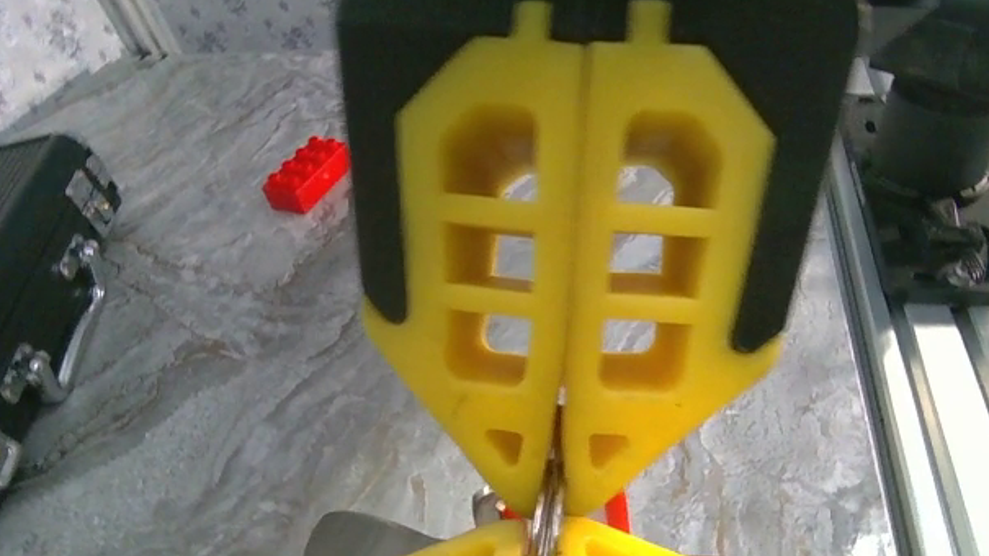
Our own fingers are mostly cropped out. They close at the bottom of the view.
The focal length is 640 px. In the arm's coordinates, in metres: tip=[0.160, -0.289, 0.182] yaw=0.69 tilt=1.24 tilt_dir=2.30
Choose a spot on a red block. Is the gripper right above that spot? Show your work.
Red block: pixel (319, 164)
Spot straight below the gripper: (535, 554)
Error right in the picture ≈ -0.172 m
Error up in the picture ≈ 0.359 m
Picture right, in the arm's axes = (cos(yaw), sin(yaw)) = (cos(0.69), sin(0.69)) = (0.771, 0.637)
Picture up, in the arm's axes = (-sin(yaw), cos(yaw)) = (-0.637, 0.771)
Move = error right * picture right + error up * picture up = -0.172 * (0.771, 0.637) + 0.359 * (-0.637, 0.771) = (-0.361, 0.167) m
Target = tip + move = (0.160, -0.289) + (-0.361, 0.167) = (-0.201, -0.122) m
Distance to move = sqrt((-0.361)^2 + 0.167^2) = 0.398 m
Lined up (within 0.02 m)? 0.398 >= 0.02, so no
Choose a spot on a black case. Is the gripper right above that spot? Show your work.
Black case: pixel (58, 201)
Spot straight below the gripper: (535, 554)
Error right in the picture ≈ -0.310 m
Error up in the picture ≈ 0.286 m
Picture right, in the arm's axes = (cos(yaw), sin(yaw)) = (cos(0.69), sin(0.69)) = (0.771, 0.637)
Picture up, in the arm's axes = (-sin(yaw), cos(yaw)) = (-0.637, 0.771)
Move = error right * picture right + error up * picture up = -0.310 * (0.771, 0.637) + 0.286 * (-0.637, 0.771) = (-0.421, 0.023) m
Target = tip + move = (0.160, -0.289) + (-0.421, 0.023) = (-0.261, -0.266) m
Distance to move = sqrt((-0.421)^2 + 0.023^2) = 0.422 m
Lined up (within 0.02 m)? 0.422 >= 0.02, so no
